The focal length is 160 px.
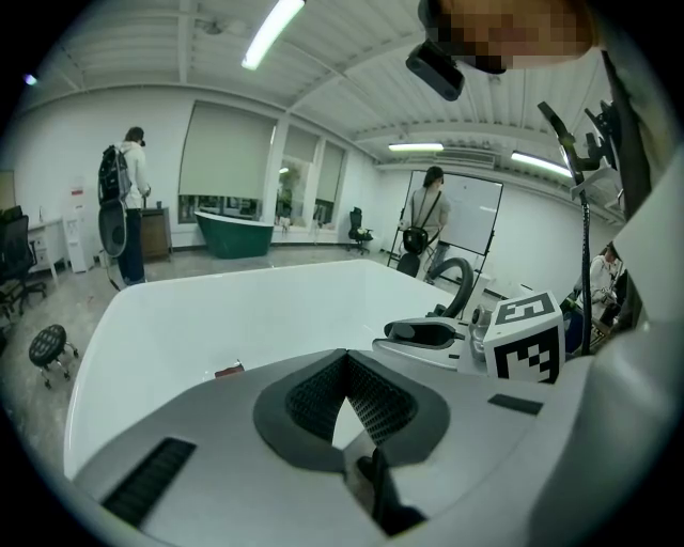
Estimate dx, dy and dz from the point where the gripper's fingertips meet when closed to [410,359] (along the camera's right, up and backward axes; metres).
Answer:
(0.060, -0.036, -0.037)

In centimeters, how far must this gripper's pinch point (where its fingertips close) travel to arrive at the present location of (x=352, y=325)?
124.9

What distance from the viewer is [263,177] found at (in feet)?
8.863

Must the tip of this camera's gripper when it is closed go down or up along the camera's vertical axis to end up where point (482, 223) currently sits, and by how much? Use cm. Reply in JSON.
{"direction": "up", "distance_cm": 62.7}

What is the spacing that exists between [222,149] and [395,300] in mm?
3467

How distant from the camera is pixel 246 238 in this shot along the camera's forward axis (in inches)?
87.29

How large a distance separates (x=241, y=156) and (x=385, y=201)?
3973mm

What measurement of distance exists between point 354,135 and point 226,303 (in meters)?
4.445

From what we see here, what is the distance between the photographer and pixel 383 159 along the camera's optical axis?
164.00 inches

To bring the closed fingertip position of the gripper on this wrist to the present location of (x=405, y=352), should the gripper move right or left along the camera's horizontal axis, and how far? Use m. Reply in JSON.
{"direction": "right", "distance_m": 0.056}

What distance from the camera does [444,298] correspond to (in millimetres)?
948

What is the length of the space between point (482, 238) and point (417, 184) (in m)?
1.153

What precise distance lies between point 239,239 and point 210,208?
40.65 inches

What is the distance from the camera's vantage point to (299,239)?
3659mm

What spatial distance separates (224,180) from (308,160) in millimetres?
1796

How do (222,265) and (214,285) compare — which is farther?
(222,265)

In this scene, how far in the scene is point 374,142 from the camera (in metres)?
3.473

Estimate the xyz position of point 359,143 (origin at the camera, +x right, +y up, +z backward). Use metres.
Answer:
(0.387, 3.235, -3.446)

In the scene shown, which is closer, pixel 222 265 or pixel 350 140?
pixel 222 265

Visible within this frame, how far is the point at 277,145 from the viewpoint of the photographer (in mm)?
2538

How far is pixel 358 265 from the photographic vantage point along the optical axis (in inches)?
47.48

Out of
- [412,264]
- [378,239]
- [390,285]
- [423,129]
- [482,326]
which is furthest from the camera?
[378,239]

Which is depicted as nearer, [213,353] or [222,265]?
[213,353]

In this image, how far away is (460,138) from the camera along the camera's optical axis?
2.198 meters

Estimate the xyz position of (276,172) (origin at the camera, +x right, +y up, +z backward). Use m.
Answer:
(-1.340, 1.962, -2.765)

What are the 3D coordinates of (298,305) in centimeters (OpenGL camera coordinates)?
(-25.8, -18.9, -89.0)

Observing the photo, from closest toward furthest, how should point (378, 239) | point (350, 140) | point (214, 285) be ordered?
point (214, 285) < point (350, 140) < point (378, 239)
